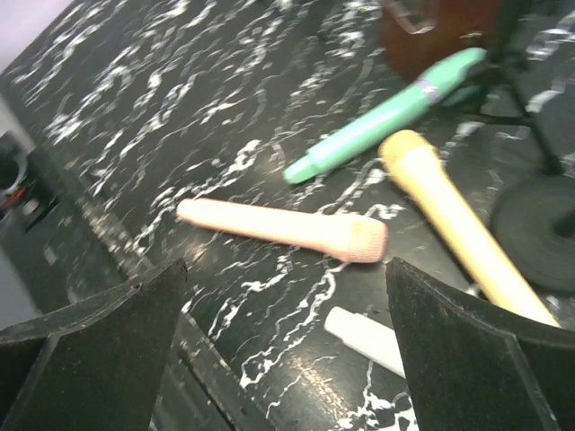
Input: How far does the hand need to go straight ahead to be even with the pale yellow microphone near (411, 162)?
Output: Roughly 17.1 centimetres
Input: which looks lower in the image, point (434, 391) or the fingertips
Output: Point (434, 391)
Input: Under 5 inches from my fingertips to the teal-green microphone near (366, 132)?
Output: No
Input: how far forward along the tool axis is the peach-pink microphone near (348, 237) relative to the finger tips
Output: Roughly 11.4 centimetres
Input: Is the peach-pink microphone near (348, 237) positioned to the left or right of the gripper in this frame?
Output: Right
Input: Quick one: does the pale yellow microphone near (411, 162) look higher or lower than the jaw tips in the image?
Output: Higher
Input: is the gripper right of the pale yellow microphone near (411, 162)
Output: No
